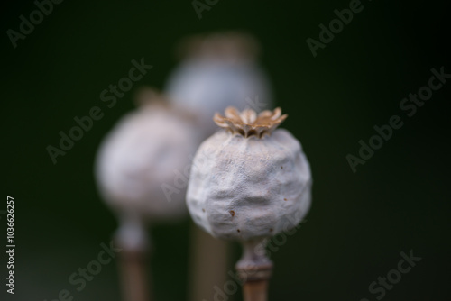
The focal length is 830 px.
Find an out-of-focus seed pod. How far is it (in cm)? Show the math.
Location: (219, 77)
Endpoints: (166, 86), (261, 69)
Span in pixels = √((261 - 166)² + (86 - 69)²) = 97 px
Real span ≈ 3.6 cm
Distance = focal length · real span / span in pixels = 830 · 3.6 / 97 = 30.8 cm
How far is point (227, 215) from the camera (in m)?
0.21
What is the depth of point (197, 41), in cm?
31.5
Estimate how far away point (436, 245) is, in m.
0.41
